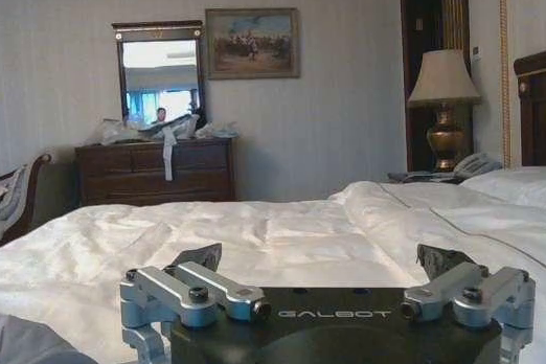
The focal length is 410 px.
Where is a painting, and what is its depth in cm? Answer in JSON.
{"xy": [253, 42], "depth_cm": 362.5}
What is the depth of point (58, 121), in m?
3.506
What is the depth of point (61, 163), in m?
3.006
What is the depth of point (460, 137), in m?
2.422
